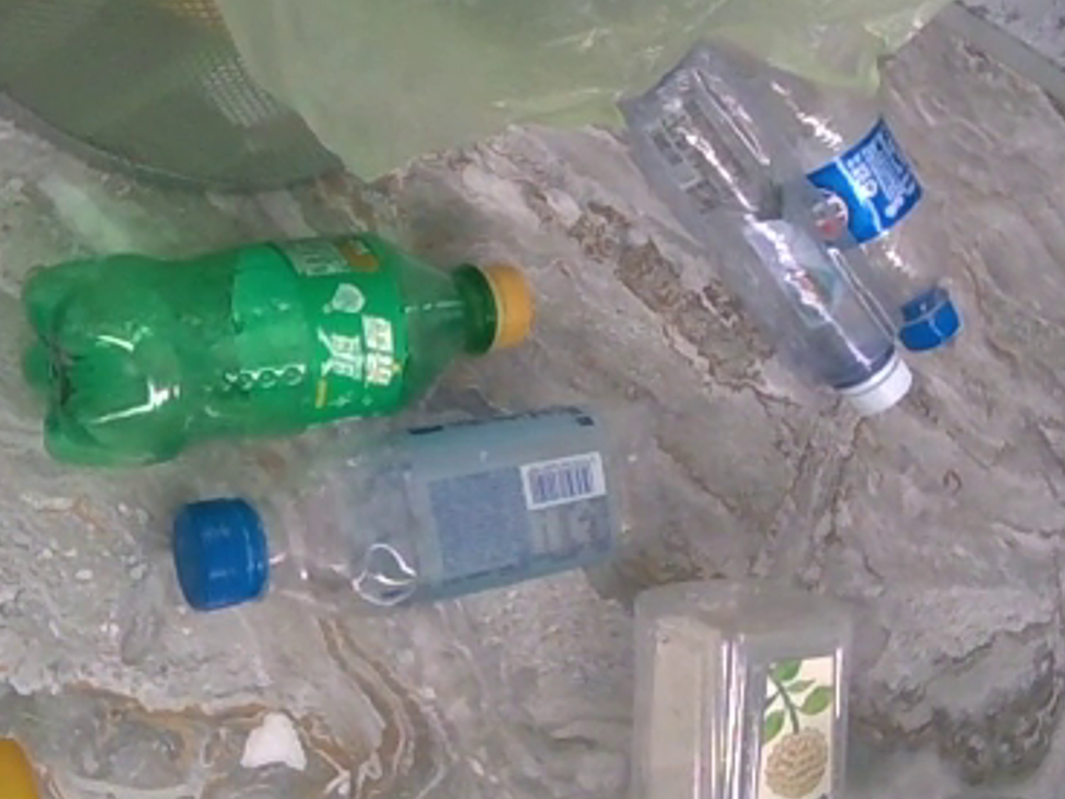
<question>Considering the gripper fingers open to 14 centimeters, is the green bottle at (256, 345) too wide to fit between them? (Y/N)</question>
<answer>N</answer>
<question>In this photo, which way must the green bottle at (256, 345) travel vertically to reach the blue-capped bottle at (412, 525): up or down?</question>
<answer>down</answer>
